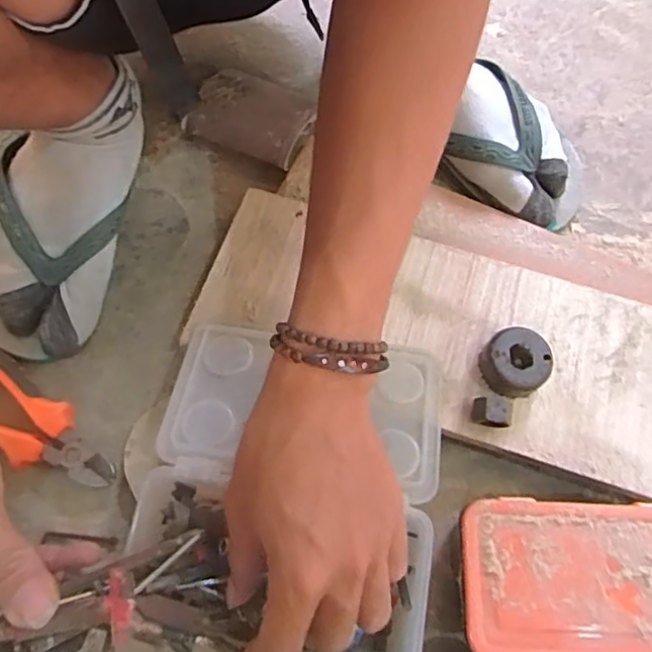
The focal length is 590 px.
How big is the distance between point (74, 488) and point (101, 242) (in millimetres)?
170

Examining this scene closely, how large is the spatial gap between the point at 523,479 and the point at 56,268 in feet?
1.15

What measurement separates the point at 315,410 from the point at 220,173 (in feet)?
0.94

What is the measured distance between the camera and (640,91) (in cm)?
51.9

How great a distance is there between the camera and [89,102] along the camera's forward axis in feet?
1.27

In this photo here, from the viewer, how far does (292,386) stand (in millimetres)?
269

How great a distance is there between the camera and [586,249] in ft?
1.47

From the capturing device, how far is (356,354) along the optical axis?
0.892ft

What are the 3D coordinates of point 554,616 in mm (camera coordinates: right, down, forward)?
(118, 149, 313)

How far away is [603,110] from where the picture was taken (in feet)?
1.69

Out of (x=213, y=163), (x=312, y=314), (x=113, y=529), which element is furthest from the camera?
(x=213, y=163)

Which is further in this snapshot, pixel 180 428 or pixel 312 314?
pixel 180 428

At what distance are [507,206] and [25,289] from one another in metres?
0.36

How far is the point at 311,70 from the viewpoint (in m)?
0.53

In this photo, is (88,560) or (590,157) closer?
(88,560)

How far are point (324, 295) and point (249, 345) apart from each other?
143 millimetres

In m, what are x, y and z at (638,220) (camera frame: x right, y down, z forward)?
(0.254, -0.086, 0.474)

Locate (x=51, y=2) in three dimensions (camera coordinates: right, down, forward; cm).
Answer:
(-13.7, -16.1, 28.7)

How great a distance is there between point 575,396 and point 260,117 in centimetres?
31.4

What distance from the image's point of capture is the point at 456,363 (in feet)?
1.29

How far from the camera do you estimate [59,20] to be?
0.30 m

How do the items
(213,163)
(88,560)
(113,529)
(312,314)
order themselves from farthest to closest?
(213,163) > (113,529) > (88,560) > (312,314)
